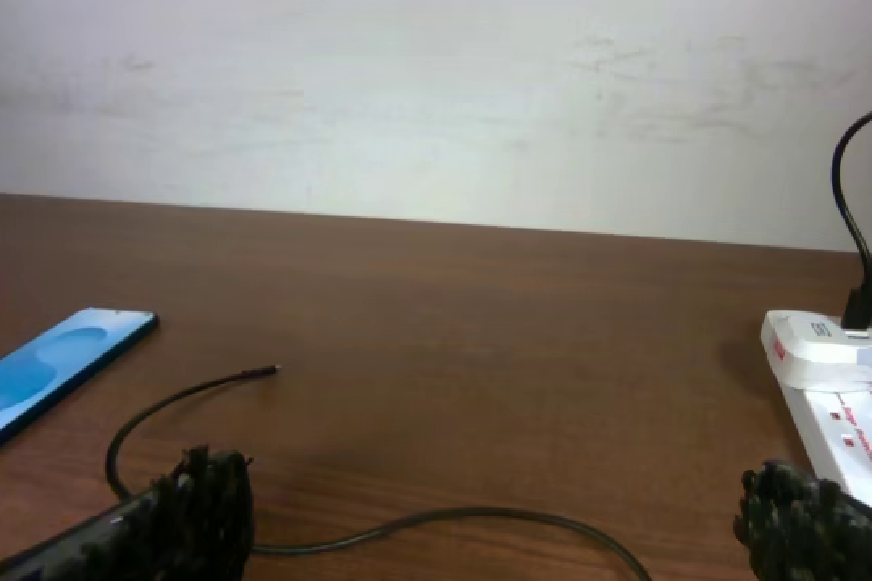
| the phone distance from fingertips | 0.44 meters |
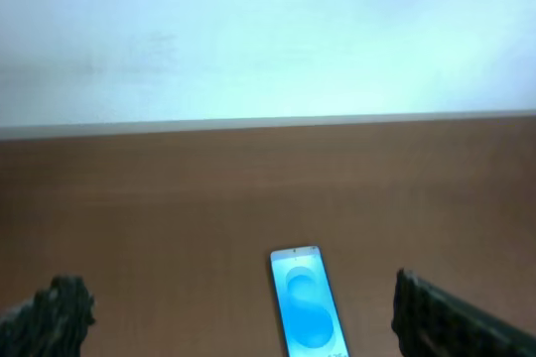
| the phone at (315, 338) distance from fingertips | 0.37 meters |
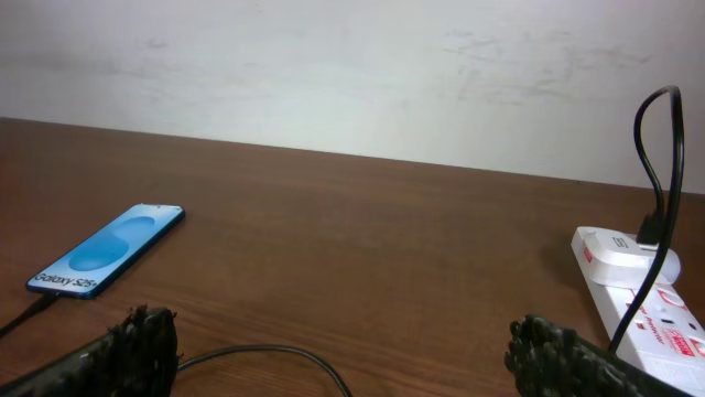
| the phone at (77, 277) distance from fingertips | 0.37 meters |
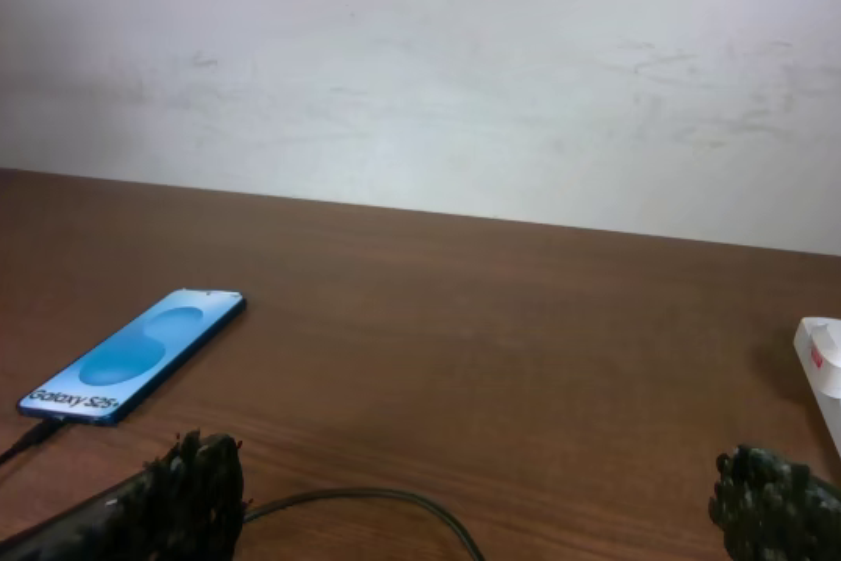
| the phone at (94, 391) distance from fingertips | 0.37 meters |
